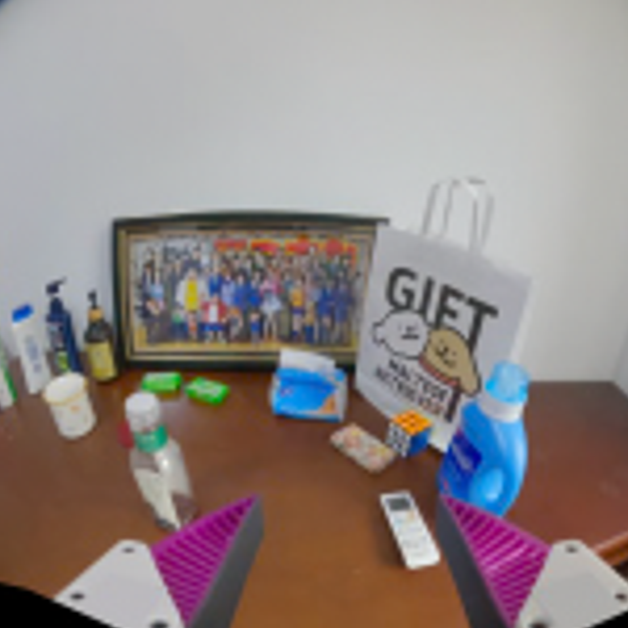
Q1. So which is further, the wooden table at [303, 588] or the white remote at [412, 529]?
A) the wooden table
B) the white remote
A1. B

Q2. So which is further, the blue jug at [496, 445] or the point at [299, 173]?
A) the blue jug at [496, 445]
B) the point at [299, 173]
A2. B

Q3. So which is further, the point at [257, 370] or the point at [169, 604]?
A) the point at [257, 370]
B) the point at [169, 604]
A3. A

Q4. So which is further, the point at [345, 404] or the point at [454, 253]?
A) the point at [345, 404]
B) the point at [454, 253]
A4. A

Q5. So which is further, the point at [399, 378] or the point at [274, 546]?
A) the point at [399, 378]
B) the point at [274, 546]
A5. A

Q6. How far does the blue jug at [496, 445] sit from the white remote at [412, 529]?
A) 16 centimetres
B) 30 centimetres
A6. A

Q7. How much is the distance from the wooden table at [303, 588] to the point at [454, 253]?
A) 50 centimetres
B) 29 centimetres
A7. A

